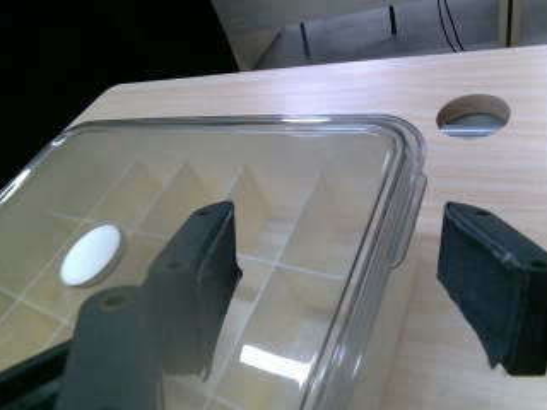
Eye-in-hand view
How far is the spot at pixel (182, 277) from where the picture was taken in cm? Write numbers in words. Seven centimetres.
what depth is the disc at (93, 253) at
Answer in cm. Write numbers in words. Nineteen centimetres.
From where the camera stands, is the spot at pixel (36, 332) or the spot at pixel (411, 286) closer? The spot at pixel (411, 286).
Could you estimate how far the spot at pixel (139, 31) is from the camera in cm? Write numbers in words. One hundred seventeen centimetres.
